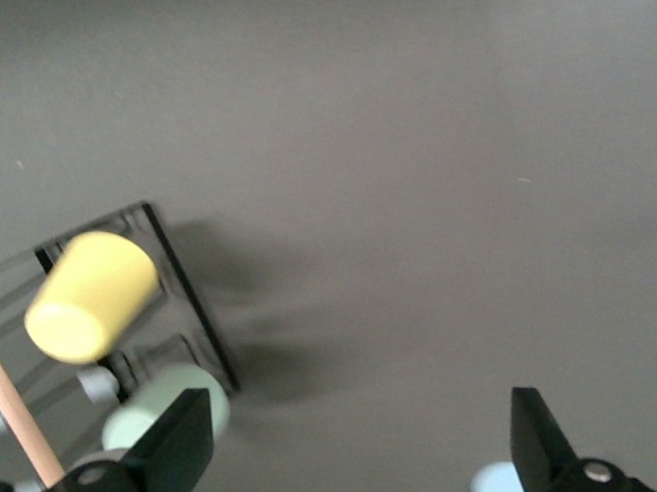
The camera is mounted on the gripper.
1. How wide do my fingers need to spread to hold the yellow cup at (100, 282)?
7.1 cm
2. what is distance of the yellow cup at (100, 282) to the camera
40.6 cm
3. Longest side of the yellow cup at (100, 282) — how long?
11.0 cm
